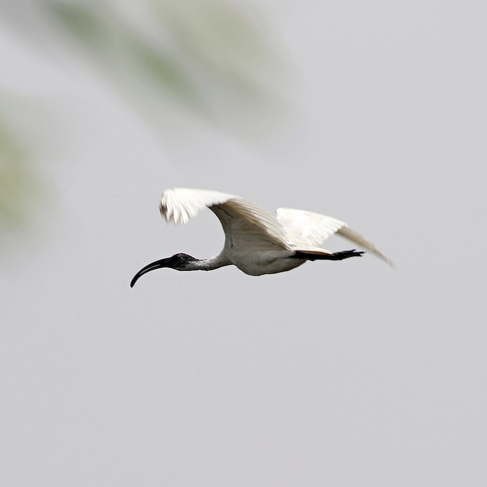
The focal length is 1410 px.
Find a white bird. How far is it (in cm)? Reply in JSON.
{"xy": [255, 234], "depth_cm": 447.6}
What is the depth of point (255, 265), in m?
4.55
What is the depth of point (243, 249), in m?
4.55
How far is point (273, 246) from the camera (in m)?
4.50
